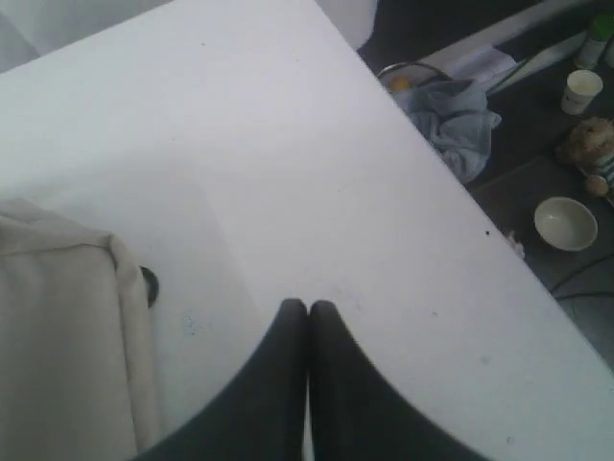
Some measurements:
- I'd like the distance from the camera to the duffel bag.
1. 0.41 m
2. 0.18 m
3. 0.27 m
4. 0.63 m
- 3
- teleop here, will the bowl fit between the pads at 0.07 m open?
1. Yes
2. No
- 2
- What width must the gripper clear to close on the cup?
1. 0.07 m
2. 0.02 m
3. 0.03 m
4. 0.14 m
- 1
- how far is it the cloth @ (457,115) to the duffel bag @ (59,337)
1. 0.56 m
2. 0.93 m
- 2
